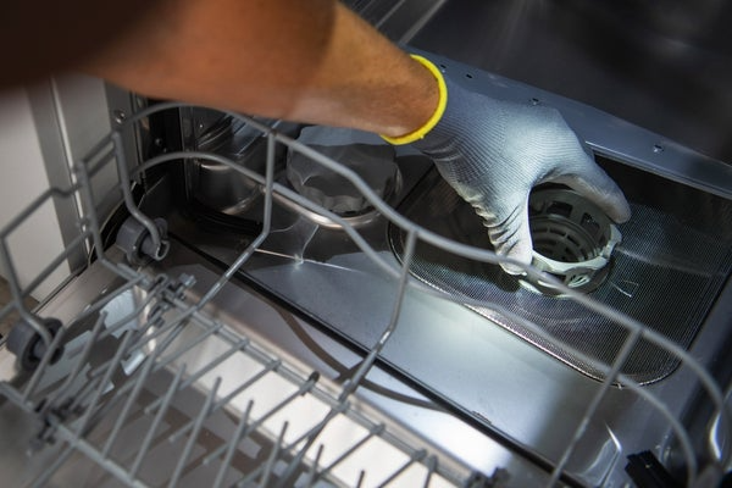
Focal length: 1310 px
Input: How far from the camera would you say the point at (415,365) is? I need it in centimetres. Just the number.
Output: 100.4
Input: For this image, determine the depth of the rack tine at (129,404). I need it in centimetres. Just the number.
Output: 89.0
Input: How much further away from here is the point at (356,323) than the point at (332,104)? I need it in centimetres. Just the number.
Output: 13.6
Input: What depth would a depth sensor at the camera report for the gray work glove at (513,165)? I need it in centimetres. Just the number.
Output: 105.1
Input: From where this photo was taken, how far away is the yellow glove cuff at (437,110)? I need it in centimetres. Just the number.
Output: 100.5
Input: Please tell me the depth of the point at (666,110) as seen from the camera. I need it in centimetres. Just the number.
Output: 129.5
Input: Distance, the yellow glove cuff at (437,110) to the gray work glove at (513,165)? I need it in centimetres. Just the number.
Output: 8.8
Input: Between the point at (332,104) and the rack tine at (129,404), what's the distance? I need it in centimetres. Just the number.
Output: 24.6
